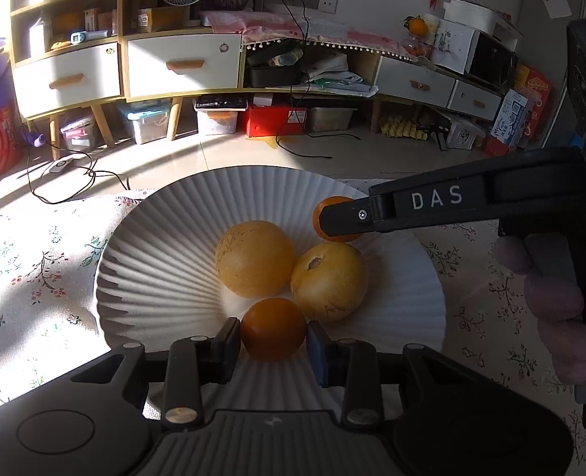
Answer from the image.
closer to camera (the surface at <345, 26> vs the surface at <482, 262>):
The surface at <482, 262>.
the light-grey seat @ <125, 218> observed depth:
Not in this picture.
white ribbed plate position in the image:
<150, 270>
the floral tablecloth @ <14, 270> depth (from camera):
161 millimeters.
